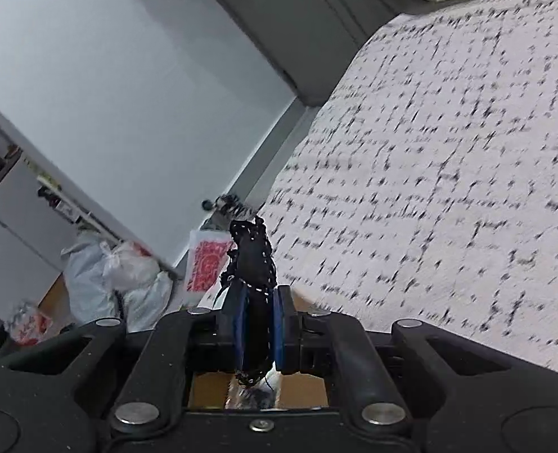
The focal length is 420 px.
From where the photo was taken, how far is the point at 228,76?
154.4 centimetres

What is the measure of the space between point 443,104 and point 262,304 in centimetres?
40.9

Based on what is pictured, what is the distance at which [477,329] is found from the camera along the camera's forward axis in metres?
0.267

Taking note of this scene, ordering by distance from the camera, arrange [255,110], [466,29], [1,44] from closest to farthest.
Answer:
[466,29] → [1,44] → [255,110]

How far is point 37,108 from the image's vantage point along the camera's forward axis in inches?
44.16

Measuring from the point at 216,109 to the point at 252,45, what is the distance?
332 mm

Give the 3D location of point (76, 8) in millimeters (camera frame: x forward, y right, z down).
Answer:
(1145, -673, -716)

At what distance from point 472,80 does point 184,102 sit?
46.82 inches

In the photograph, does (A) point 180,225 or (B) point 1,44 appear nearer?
(B) point 1,44

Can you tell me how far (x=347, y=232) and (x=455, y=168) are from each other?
13.0 cm

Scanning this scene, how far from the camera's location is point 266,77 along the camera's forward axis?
165.6cm

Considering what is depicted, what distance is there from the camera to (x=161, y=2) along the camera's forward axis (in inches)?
52.60

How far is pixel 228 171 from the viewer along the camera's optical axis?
157.8cm

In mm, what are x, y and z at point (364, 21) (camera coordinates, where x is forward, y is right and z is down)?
(1247, 288, -670)

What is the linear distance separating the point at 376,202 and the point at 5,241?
2325 millimetres

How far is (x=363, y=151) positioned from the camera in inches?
19.01

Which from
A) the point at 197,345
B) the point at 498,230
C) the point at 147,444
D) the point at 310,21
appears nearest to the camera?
the point at 147,444

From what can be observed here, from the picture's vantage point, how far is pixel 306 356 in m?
0.095

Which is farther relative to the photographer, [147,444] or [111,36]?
[111,36]

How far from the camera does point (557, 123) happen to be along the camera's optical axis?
311 mm

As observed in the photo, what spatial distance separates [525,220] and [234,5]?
59.39 inches

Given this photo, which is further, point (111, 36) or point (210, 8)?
point (210, 8)

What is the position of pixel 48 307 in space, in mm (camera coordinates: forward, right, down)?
(2180, -1348, 500)
